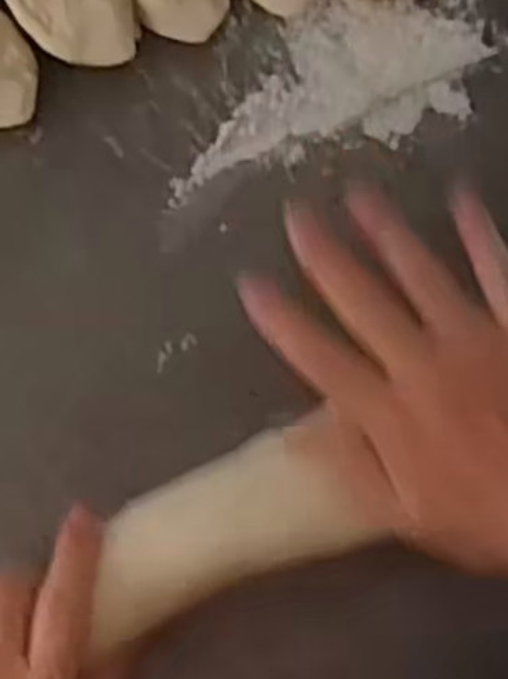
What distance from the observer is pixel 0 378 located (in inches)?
19.98

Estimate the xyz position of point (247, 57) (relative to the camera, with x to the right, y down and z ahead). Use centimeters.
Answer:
(-0.4, -13.9, 51.3)

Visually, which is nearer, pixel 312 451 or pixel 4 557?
pixel 312 451

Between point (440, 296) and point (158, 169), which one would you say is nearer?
point (440, 296)

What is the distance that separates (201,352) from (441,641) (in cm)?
18.6

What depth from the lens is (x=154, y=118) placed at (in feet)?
1.684

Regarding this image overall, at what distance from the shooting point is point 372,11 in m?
0.512

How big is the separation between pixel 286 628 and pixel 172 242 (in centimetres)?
20.1

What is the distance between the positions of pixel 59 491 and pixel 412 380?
7.41 inches

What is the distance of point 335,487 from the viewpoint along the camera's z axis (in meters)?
0.436

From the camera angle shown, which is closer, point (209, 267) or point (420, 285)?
point (420, 285)

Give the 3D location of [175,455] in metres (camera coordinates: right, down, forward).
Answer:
(-0.041, 0.060, 0.510)

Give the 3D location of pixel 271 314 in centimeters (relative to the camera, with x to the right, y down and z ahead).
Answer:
(0.8, -1.1, 46.2)

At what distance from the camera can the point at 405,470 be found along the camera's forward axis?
430 millimetres

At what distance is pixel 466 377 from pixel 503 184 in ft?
0.417

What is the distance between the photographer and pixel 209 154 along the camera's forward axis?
51.1 centimetres

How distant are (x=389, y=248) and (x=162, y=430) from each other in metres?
0.149

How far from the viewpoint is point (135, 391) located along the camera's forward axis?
1.663 feet

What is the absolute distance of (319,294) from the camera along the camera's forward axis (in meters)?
0.457

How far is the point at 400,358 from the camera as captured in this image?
0.442 m

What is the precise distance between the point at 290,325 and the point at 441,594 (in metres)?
0.151
